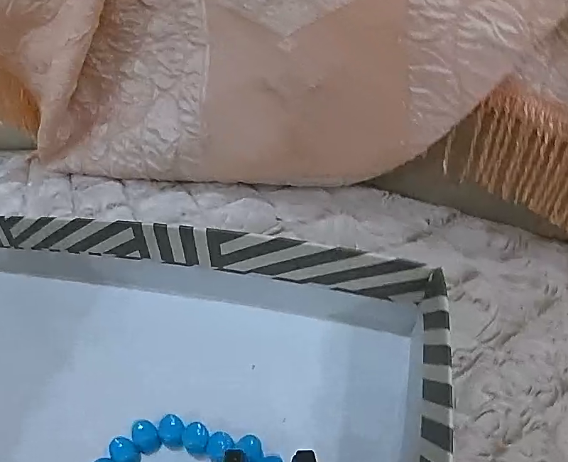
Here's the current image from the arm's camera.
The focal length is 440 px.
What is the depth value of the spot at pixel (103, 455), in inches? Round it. 5 inches.
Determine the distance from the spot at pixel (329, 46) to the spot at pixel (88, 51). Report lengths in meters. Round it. 0.14 meters.
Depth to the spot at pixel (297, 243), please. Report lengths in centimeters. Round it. 15 centimeters.
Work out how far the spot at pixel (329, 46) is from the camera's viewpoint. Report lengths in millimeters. 175 millimeters.
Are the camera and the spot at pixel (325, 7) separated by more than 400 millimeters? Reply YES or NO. NO.
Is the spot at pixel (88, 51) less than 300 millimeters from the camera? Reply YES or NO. YES.
